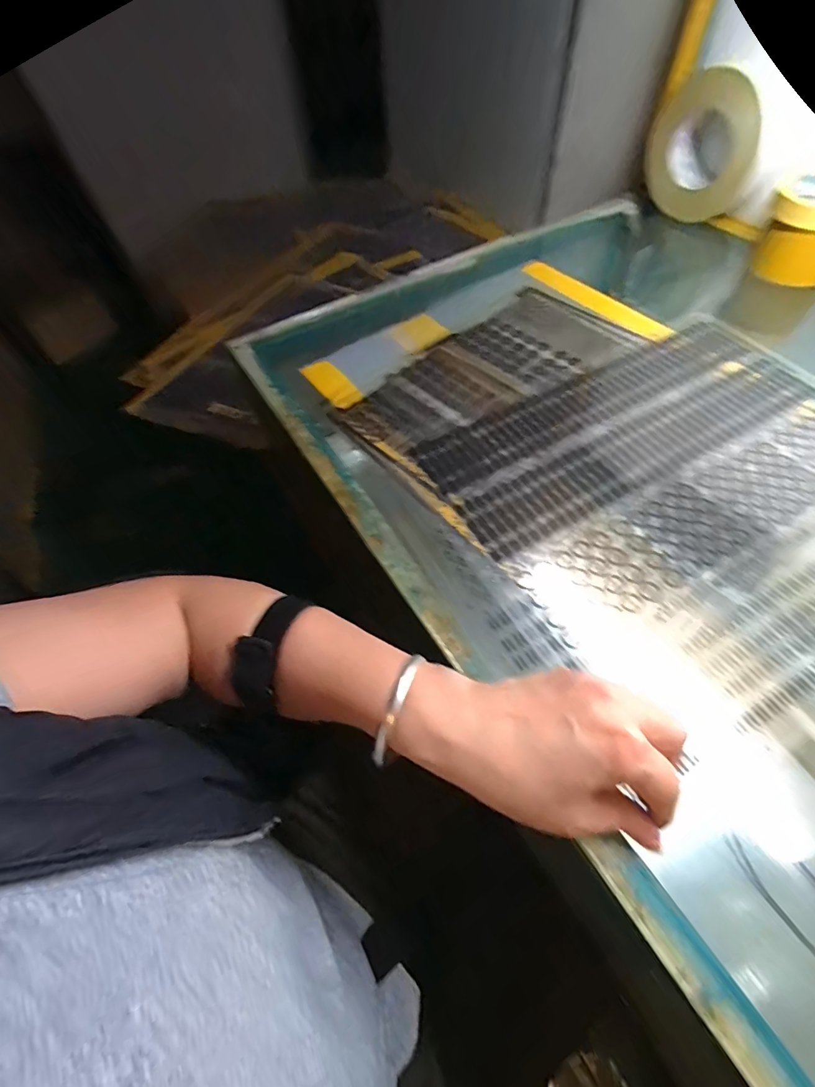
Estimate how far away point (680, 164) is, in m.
0.543
